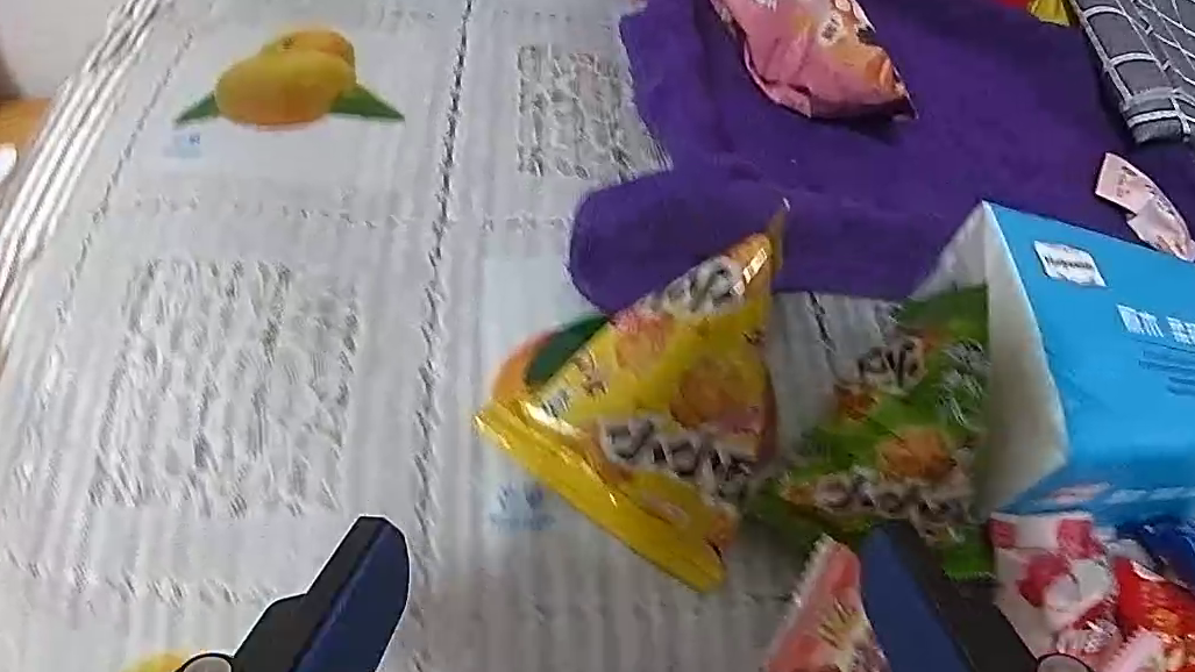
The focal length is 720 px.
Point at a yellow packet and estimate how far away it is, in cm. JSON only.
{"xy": [656, 427], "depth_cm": 16.1}
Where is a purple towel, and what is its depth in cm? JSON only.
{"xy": [1018, 122], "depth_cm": 33.0}
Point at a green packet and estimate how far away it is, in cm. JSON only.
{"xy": [895, 448], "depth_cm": 16.7}
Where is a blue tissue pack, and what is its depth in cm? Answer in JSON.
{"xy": [1135, 374], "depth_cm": 16.9}
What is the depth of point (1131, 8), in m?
0.36
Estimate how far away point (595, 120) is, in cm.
25.7
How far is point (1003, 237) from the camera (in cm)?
18.8
